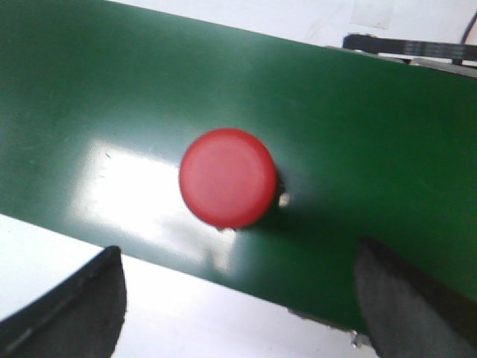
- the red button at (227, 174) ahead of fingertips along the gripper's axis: 0.8 in
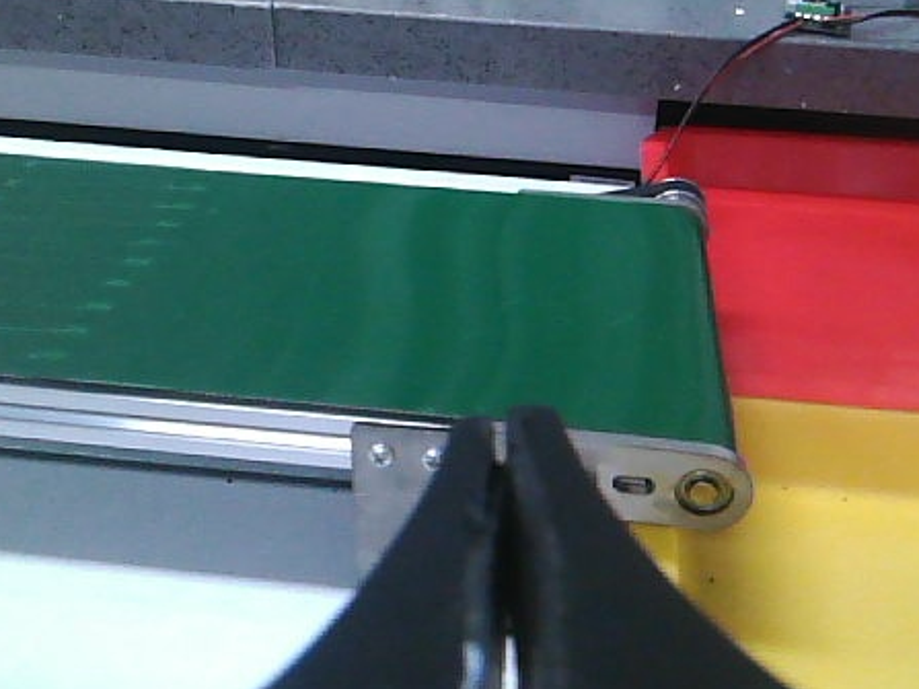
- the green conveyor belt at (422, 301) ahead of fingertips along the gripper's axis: 8.6 in
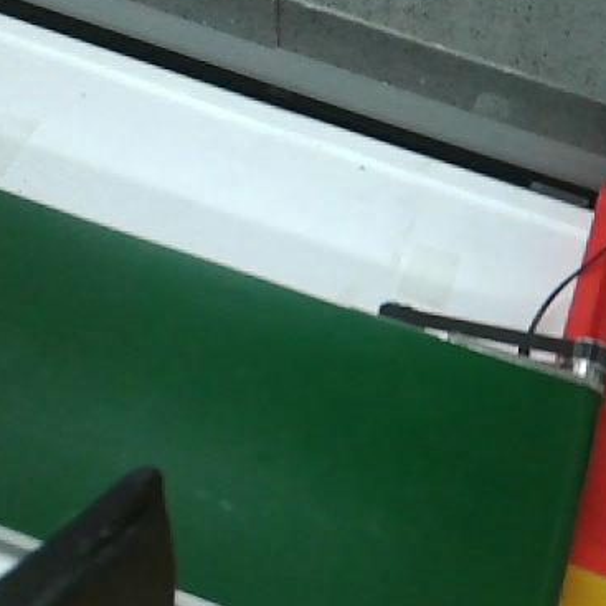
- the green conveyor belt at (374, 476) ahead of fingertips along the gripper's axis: 7.9 in
